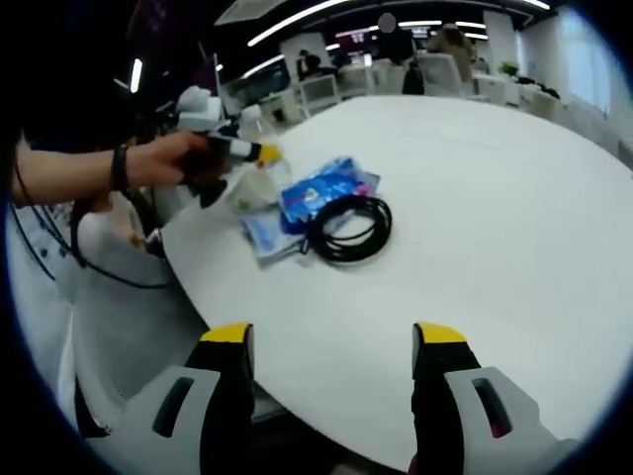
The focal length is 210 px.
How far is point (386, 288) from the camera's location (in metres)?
0.20

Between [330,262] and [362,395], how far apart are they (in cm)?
15.2

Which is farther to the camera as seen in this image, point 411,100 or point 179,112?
point 411,100

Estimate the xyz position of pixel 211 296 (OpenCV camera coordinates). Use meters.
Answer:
(-0.161, 0.090, 0.252)

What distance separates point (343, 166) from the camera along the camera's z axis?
0.32 m

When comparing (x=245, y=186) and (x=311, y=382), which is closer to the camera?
(x=311, y=382)

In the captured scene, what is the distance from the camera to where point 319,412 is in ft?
0.42

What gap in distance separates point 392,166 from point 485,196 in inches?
7.05

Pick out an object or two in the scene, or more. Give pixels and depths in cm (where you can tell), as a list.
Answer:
- white seat (109, 297)
- cable (348, 230)
- blue packet (321, 188): 31.7 cm
- pale packet (265, 236): 28.9 cm

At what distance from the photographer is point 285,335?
0.19 metres

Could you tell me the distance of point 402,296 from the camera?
0.19m

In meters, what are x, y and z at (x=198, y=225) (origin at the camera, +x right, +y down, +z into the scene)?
(-0.290, -0.016, 0.412)

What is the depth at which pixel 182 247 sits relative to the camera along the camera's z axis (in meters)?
0.36

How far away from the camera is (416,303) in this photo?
18.0 centimetres

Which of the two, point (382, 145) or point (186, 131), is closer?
point (186, 131)

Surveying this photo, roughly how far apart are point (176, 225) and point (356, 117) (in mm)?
686

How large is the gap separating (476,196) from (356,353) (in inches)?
10.72

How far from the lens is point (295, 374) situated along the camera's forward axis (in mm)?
159
